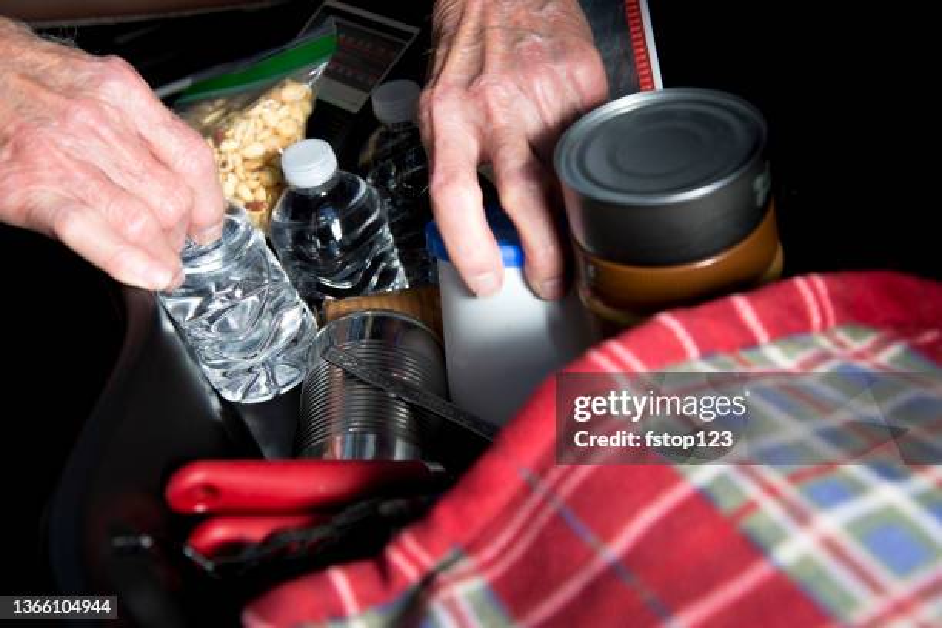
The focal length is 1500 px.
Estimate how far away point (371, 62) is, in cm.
97.2
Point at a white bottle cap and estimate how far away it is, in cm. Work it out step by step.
Position in the image: (308, 163)
Edges: (282, 170), (336, 157)
Size in pixels = √((336 − 282)² + (170 − 157)²) = 56 px
Actual size ≈ 2.9 cm
Depth = focal length × actual size ÷ size in pixels = 1500 × 2.9 ÷ 56 = 77.7 cm
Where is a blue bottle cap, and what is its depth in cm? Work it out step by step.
Position in the image: (496, 228)
Edges: (425, 237), (519, 237)
Size in pixels = 519 − 425 = 94 px
Actual size ≈ 4.3 cm
Depth = focal length × actual size ÷ size in pixels = 1500 × 4.3 ÷ 94 = 68.6 cm
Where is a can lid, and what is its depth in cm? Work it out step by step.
Position in the image: (661, 146)
Edges: (556, 163), (765, 128)
Size in pixels = √((765 − 556)² + (163 − 128)²) = 212 px
Actual size ≈ 8.6 cm
Depth = focal length × actual size ÷ size in pixels = 1500 × 8.6 ÷ 212 = 60.8 cm
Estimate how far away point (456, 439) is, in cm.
71.0
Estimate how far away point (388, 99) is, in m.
0.860
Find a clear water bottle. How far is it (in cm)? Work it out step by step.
Position in the image: (400, 174)
Edges: (388, 82), (417, 283)
Size in pixels = √((417 − 388)² + (283 − 82)²) = 203 px
Actual size ≈ 12.1 cm
Depth = focal length × actual size ÷ size in pixels = 1500 × 12.1 ÷ 203 = 89.4 cm
